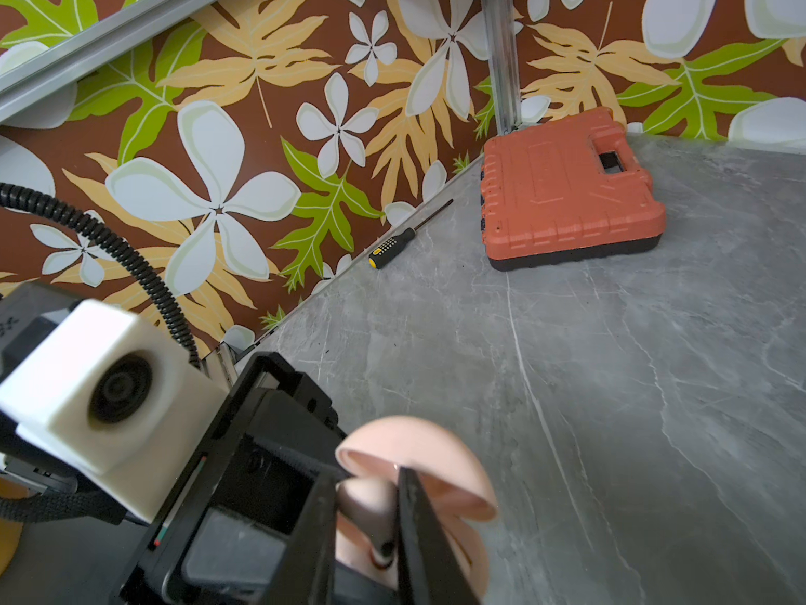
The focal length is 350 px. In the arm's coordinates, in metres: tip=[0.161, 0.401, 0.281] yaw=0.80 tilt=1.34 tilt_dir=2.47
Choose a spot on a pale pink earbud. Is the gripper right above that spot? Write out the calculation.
Pale pink earbud: at (367, 507)
Where the gripper would land: (373, 504)
Offset right in the image ≈ -0.002 m
Offset up in the image ≈ -0.001 m
Image right, in the arm's axes = (cos(yaw), sin(yaw)) = (cos(0.80), sin(0.80)) = (0.697, 0.717)
Image up, in the arm's axes = (-sin(yaw), cos(yaw)) = (-0.717, 0.697)
Move = offset right × image right + offset up × image up = -0.002 × (0.697, 0.717) + (-0.001) × (-0.717, 0.697) = (-0.001, -0.002) m
Target = tip + move = (0.161, 0.401) + (-0.001, -0.002) = (0.160, 0.399) m
Distance to move = √((-0.001)² + (-0.002)²) = 0.002 m
Lined up (within 0.02 m)? 0.002 < 0.02, so yes
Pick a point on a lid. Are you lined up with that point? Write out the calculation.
Lid: at (424, 455)
Where the gripper would land: (373, 504)
Offset right in the image ≈ 0.018 m
Offset up in the image ≈ 0.008 m
Image right, in the arm's axes = (cos(yaw), sin(yaw)) = (cos(0.80), sin(0.80)) = (0.697, 0.717)
Image up, in the arm's axes = (-sin(yaw), cos(yaw)) = (-0.717, 0.697)
Move = offset right × image right + offset up × image up = 0.018 × (0.697, 0.717) + 0.008 × (-0.717, 0.697) = (0.007, 0.018) m
Target = tip + move = (0.161, 0.401) + (0.007, 0.018) = (0.168, 0.419) m
Distance to move = √(0.007² + 0.018²) = 0.019 m
Lined up (within 0.02 m)? 0.019 < 0.02, so yes
